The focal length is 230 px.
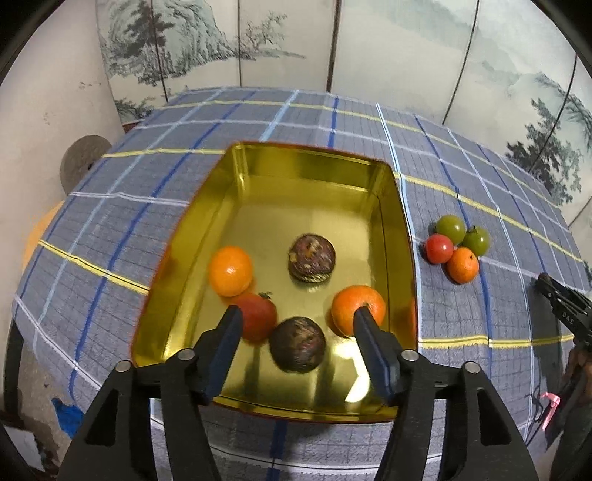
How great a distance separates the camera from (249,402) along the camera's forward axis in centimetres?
13.4

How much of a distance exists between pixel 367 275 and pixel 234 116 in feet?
1.235

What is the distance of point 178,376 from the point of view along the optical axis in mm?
60

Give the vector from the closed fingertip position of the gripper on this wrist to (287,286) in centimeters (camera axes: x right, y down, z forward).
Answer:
(-0.7, -0.5, 5.8)

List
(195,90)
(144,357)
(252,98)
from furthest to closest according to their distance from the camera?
(195,90)
(252,98)
(144,357)

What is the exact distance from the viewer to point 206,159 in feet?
0.940

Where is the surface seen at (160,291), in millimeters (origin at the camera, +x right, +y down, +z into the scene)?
(-96, 29, 138)

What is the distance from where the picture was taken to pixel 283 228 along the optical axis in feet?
0.728

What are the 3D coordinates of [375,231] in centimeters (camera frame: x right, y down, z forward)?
(8.3, -2.0, 22.6)

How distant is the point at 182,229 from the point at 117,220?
149 mm

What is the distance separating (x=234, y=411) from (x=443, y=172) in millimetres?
428

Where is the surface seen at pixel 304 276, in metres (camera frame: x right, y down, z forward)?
(0.007, 0.020, 0.178)

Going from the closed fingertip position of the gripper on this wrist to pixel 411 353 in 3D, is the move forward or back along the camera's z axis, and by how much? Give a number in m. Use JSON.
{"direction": "back", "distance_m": 0.057}

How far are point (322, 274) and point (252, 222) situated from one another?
9.2 centimetres

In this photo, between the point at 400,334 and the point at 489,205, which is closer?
the point at 400,334

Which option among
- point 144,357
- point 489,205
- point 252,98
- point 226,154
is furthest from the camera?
point 252,98

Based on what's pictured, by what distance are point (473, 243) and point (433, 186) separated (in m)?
0.120

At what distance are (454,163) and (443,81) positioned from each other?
572 mm

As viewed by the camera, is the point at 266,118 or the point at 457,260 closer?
the point at 457,260

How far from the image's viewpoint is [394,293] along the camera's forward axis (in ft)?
0.560

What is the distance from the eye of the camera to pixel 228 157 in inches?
8.57

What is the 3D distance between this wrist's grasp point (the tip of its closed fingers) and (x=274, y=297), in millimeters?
55

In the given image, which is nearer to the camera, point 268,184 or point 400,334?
point 400,334

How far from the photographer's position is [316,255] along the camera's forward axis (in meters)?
0.177

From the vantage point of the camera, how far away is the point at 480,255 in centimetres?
20.3

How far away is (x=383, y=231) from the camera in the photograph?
223 mm

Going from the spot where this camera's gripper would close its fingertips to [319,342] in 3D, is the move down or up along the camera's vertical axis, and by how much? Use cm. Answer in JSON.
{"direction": "down", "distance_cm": 2.6}
